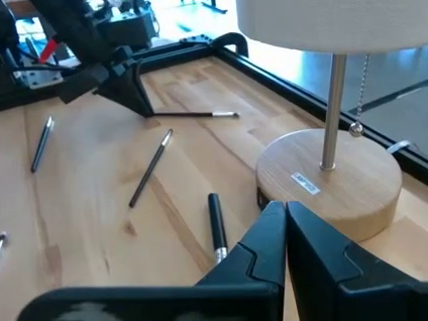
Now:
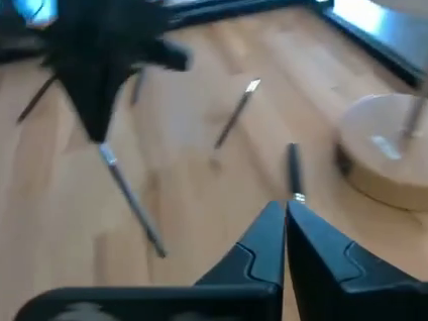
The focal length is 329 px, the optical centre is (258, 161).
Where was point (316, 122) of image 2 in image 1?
[236, 167]
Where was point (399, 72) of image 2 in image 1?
[312, 109]
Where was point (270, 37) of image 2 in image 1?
[184, 89]
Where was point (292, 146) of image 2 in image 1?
[211, 197]
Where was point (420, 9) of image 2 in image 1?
[302, 41]
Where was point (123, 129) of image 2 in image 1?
[17, 204]
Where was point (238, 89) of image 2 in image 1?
[153, 144]
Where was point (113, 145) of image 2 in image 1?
[2, 225]
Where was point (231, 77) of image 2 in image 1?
[145, 132]
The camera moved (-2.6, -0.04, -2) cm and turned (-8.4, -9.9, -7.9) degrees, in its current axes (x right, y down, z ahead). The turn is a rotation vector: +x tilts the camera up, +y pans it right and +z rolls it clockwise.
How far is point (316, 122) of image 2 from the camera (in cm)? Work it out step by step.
In image 1: (236, 167)
Lens distortion: small
With the camera's turn undone = (236, 167) rotated by (8.4, 9.9, 7.9) degrees = (296, 119)
Disparity in x = 296 - 316 = -20 px
Pixels from centre = 296 - 258 = 38 px
Depth = (focal length · move right - pixels from centre · move ahead) / disparity = (329 · (-2.6) - 38 · (-2)) / (-20) = (-855.4 - (-76)) / (-20) = -779.4 / (-20) = 39.0 cm
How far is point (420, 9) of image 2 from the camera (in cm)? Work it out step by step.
In image 1: (302, 41)
Lens distortion: small
With the camera's turn undone = (302, 41) rotated by (8.4, 9.9, 7.9) degrees = (389, -12)
Disparity in x = 389 - 420 = -31 px
Pixels from centre = 389 - 258 = 131 px
Depth = (focal length · move right - pixels from centre · move ahead) / disparity = (329 · (-2.6) - 131 · (-2)) / (-31) = (-855.4 - (-262)) / (-31) = -593.4 / (-31) = 19.1 cm
